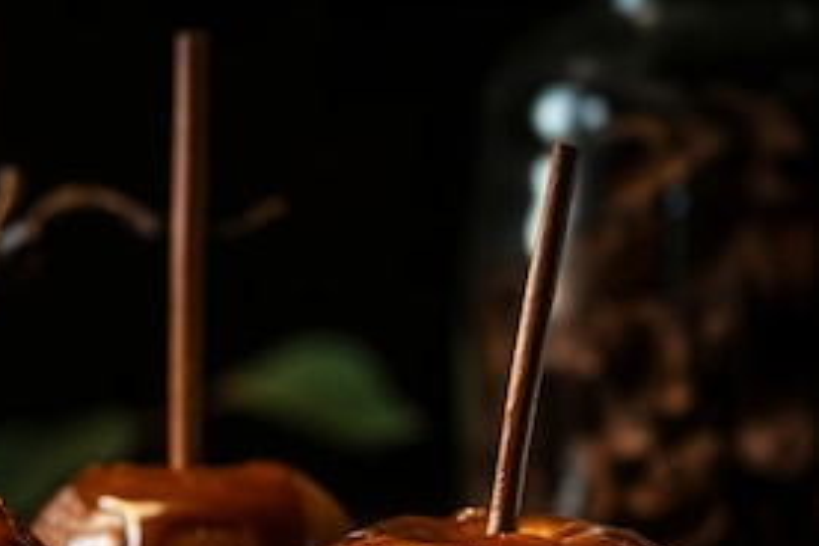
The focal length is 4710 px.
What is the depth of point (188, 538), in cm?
97.0
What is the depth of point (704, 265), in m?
1.178
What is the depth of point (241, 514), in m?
0.976
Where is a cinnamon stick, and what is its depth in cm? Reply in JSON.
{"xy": [188, 253], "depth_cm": 100.2}
